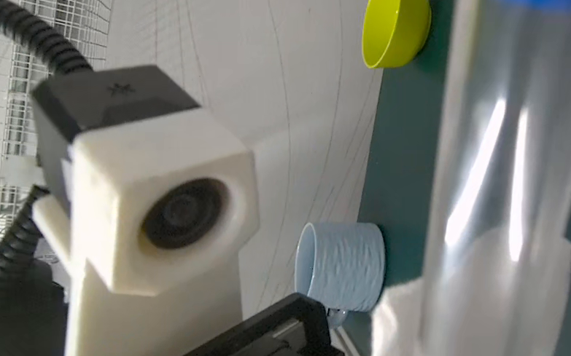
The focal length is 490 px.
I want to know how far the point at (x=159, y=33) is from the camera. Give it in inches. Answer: ~25.5 inches
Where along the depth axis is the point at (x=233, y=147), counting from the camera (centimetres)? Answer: ~12.1 centimetres
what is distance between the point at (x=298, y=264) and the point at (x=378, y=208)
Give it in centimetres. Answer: ~11.2 centimetres
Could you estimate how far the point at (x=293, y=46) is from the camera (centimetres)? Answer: ~66.7 centimetres
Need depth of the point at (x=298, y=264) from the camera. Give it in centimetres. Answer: ~58.8 centimetres
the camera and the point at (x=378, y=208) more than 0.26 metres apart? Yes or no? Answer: yes
